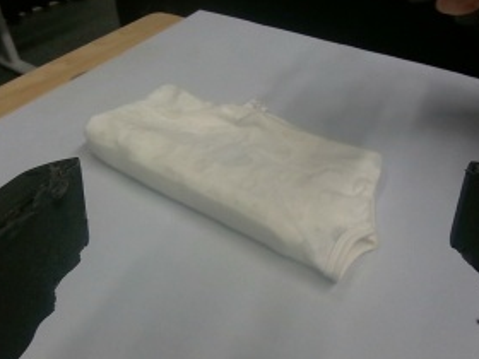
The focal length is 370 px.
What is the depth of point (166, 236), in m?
0.288
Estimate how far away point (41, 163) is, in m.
0.347
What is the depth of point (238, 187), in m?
0.291
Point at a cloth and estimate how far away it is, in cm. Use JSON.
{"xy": [240, 166], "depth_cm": 31.5}
